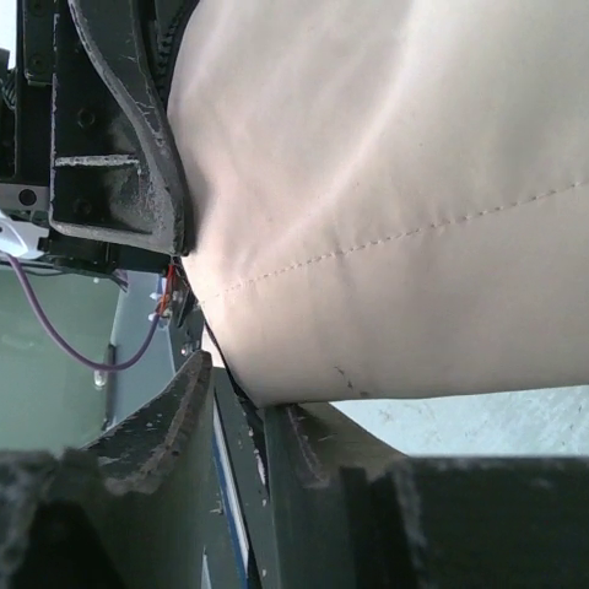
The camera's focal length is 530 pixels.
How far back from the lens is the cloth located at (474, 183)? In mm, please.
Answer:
The cloth located at (474, 183) sits about 77 mm away.
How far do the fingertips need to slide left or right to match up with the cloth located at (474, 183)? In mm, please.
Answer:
Close to 35 mm to the right.
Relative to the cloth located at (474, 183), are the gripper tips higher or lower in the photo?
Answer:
In the photo, the gripper tips appear lower than the cloth located at (474, 183).
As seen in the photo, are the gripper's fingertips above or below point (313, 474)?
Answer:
The gripper's fingertips appear above point (313, 474) in the photo.
